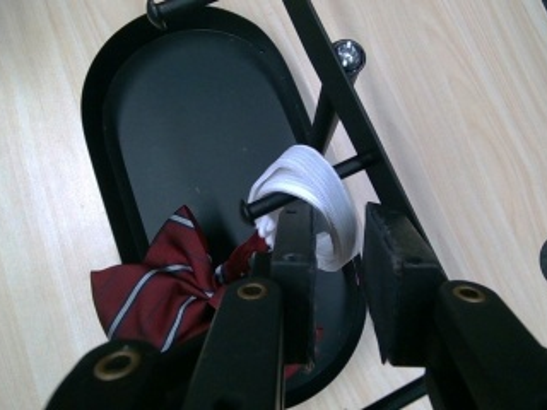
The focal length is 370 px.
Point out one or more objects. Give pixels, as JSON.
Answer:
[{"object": "white elastic band", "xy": [317, 200]}]

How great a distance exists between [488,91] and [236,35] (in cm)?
21.8

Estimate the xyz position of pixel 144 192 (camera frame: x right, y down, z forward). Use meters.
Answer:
(-0.098, -0.010, 0.293)

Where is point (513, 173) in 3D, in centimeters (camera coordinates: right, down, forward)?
(20.0, -2.6, 29.4)

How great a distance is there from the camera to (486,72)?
30.8 cm

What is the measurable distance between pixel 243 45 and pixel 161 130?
3.83 inches

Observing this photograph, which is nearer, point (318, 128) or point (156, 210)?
point (318, 128)

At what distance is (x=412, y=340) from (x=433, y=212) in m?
0.240

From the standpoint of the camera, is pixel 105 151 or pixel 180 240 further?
pixel 105 151

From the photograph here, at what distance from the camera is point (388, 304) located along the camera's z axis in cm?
7.5

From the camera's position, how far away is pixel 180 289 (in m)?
0.255

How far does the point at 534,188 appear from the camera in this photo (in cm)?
29.2

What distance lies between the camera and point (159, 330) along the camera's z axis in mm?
251

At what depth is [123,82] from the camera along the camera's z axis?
30.7 cm

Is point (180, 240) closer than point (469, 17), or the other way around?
point (180, 240)

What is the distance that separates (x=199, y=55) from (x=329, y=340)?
0.248 metres

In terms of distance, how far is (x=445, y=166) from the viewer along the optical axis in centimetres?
29.6

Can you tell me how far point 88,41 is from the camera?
1.032ft
